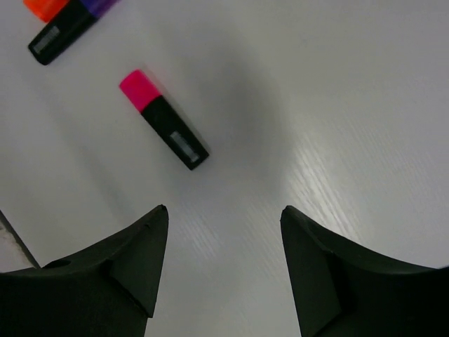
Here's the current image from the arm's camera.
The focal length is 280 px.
Which way should the end effector shift to line up with the pink highlighter near x=163, y=119, left or right? Reply in plain English. Left, that's it.
what's the forward distance to the pink highlighter near x=163, y=119 from the fingertips along the tool axis
A rough figure will do. Reply in plain English. Roughly 12 centimetres ahead of the tips.
